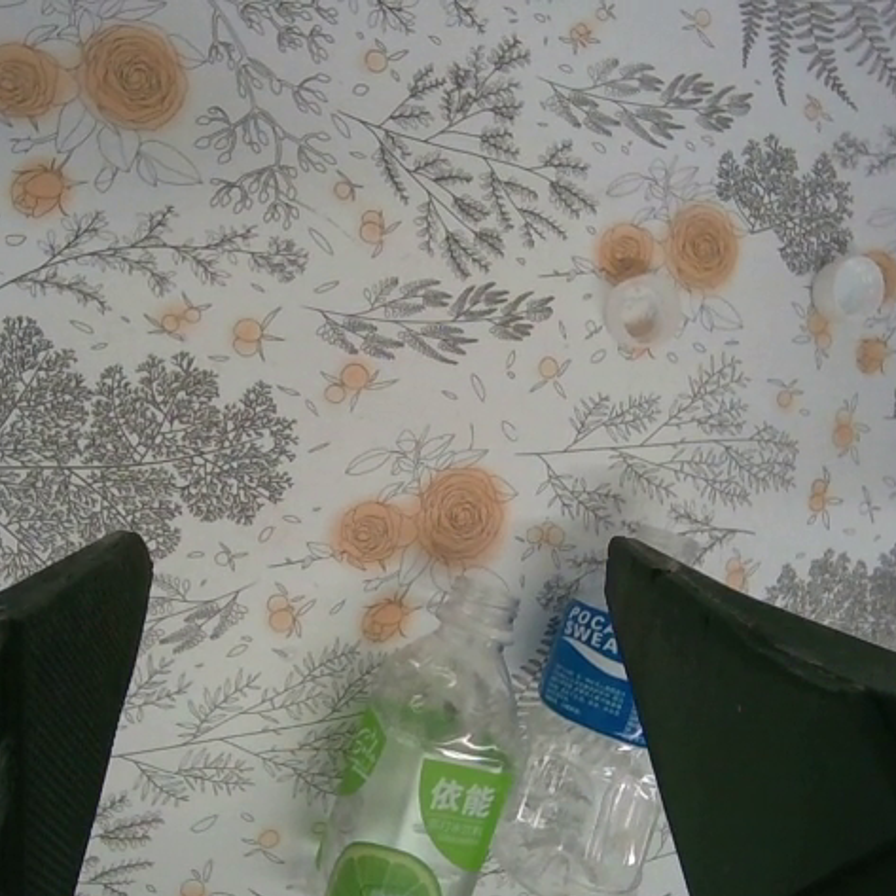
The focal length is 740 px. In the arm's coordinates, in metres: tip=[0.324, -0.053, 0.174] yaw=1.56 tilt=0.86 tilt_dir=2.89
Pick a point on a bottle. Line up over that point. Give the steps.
Bottle: pixel (423, 790)
Where the gripper would land: (273, 486)
Gap right in the picture ≈ 0.049 m
Gap up in the picture ≈ -0.112 m
Picture right, in the arm's axes = (cos(yaw), sin(yaw)) = (cos(1.56), sin(1.56)) = (0.011, 1.000)
Picture up, in the arm's axes = (-sin(yaw), cos(yaw)) = (-1.000, 0.011)
Move = gap right × picture right + gap up × picture up = 0.049 × (0.011, 1.000) + (-0.112) × (-1.000, 0.011) = (0.113, 0.048) m
New position = tip + move = (0.324, -0.053) + (0.113, 0.048) = (0.437, -0.005) m
Distance to move = √(0.113² + 0.048²) = 0.123 m
Lined up already (within 0.02 m)? 0.123 ≥ 0.02, so no
